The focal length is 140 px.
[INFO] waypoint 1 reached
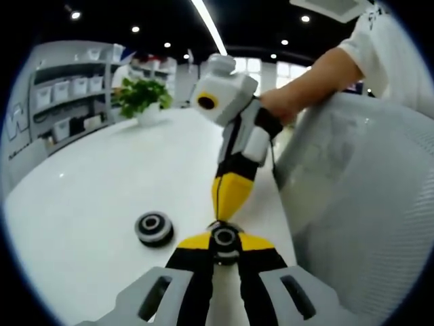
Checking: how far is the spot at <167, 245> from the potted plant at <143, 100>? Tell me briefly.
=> Approximately 29.5 inches.
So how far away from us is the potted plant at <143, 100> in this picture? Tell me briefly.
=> It's roughly 24.6 inches from the lens.
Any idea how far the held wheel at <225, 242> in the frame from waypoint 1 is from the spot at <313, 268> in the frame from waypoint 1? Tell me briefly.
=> Estimated: 4.3 inches.
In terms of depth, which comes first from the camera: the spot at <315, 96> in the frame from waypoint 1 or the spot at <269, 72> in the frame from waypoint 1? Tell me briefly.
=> It looks like the spot at <315, 96> in the frame from waypoint 1 is nearer.
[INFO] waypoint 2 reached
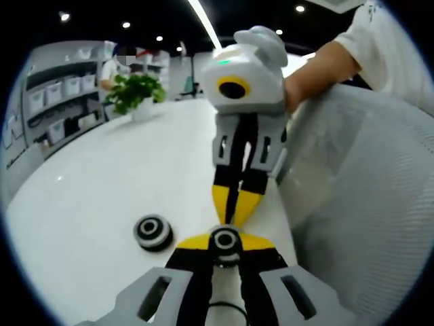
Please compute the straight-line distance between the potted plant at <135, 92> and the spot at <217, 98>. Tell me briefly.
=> Close to 27.7 inches.
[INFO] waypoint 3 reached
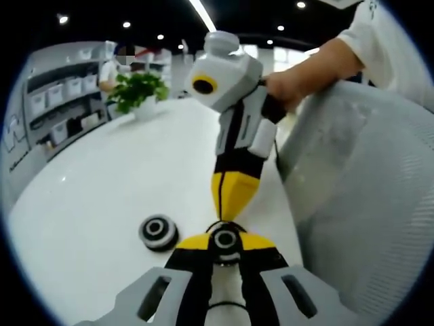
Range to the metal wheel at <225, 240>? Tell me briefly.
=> It's 4.6 inches away.
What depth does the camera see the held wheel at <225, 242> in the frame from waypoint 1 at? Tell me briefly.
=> 4.7 inches or so.
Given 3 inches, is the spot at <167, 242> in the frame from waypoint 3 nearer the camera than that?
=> No
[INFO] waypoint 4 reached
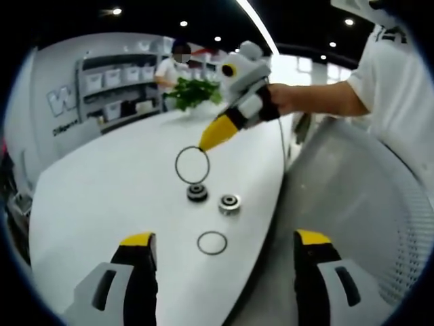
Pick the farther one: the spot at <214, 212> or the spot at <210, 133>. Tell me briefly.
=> That's the spot at <214, 212>.
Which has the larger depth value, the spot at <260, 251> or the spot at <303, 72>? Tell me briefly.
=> The spot at <303, 72> is deeper.
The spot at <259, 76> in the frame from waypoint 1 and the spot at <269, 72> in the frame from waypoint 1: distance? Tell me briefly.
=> I get 16.7 inches.
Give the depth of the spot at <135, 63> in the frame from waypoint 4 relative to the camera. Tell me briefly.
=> I'd say 73.0 inches.
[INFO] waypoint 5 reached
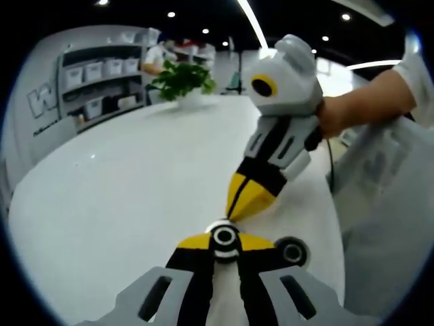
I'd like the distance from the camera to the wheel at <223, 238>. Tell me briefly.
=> Maybe 4.8 inches.
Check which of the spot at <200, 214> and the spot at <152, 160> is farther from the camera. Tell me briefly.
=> My answer is the spot at <152, 160>.
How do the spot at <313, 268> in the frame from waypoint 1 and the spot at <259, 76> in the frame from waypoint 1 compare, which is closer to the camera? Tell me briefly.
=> The spot at <313, 268> in the frame from waypoint 1 is closest.
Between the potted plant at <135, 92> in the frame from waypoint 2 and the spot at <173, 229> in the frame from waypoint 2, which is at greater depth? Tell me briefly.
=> The potted plant at <135, 92> in the frame from waypoint 2 is further away.
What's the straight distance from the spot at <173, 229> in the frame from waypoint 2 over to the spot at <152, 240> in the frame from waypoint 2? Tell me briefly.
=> It's about 1.4 inches.
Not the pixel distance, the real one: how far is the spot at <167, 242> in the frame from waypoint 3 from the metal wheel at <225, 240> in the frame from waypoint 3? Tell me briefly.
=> It's about 2.2 inches.
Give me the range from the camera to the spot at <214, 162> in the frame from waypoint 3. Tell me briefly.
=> Its depth is about 10.8 inches.
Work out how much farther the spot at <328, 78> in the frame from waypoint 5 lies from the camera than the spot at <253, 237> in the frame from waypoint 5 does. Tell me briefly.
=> It's 120.8 inches deeper.
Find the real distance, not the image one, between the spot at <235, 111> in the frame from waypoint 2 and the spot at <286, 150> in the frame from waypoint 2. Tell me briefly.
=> 2.6 inches or so.
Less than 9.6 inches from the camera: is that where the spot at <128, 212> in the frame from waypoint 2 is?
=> Yes
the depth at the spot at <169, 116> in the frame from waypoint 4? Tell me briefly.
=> That's 43.9 inches.
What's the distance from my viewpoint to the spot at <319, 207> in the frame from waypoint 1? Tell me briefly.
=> About 5.8 inches from the camera.
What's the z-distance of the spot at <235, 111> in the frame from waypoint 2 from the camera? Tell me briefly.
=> 5.6 inches.
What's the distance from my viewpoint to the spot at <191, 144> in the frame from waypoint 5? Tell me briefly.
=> 13.6 inches.
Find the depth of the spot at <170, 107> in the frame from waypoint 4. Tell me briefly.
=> Somewhere near 54.0 inches.
